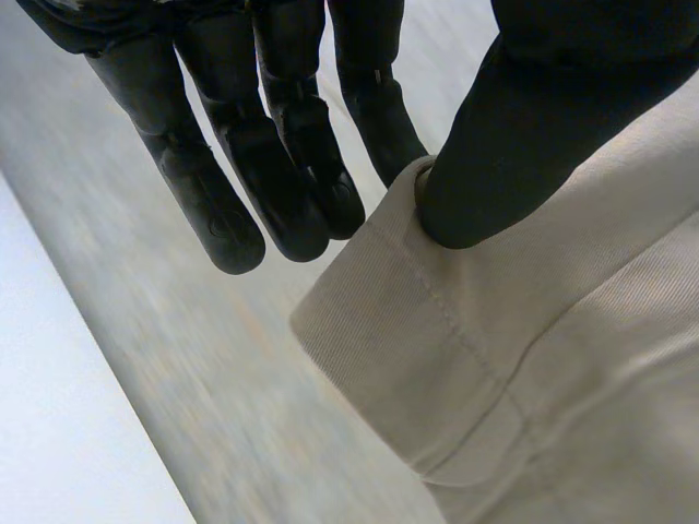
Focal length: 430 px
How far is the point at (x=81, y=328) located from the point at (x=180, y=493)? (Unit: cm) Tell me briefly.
Measured point to point, the point at (x=81, y=328) and the point at (x=180, y=493) are 30.8 centimetres apart.
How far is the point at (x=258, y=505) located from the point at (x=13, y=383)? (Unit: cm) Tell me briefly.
Measured point to point, the point at (x=258, y=505) and the point at (x=13, y=383) are 36.7 centimetres apart.
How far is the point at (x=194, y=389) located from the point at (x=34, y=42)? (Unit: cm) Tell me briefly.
Measured point to point, the point at (x=194, y=389) and the point at (x=34, y=42) are 76.6 centimetres apart.
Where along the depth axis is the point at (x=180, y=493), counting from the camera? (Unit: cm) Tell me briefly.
The camera sees the point at (x=180, y=493) at a depth of 63.4 centimetres.
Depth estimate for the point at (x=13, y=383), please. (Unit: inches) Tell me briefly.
Relative to the camera, the point at (x=13, y=383) sits at a depth of 21.9 inches.
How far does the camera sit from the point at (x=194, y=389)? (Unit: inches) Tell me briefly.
Measured from the camera, the point at (x=194, y=389) is 26.0 inches away.
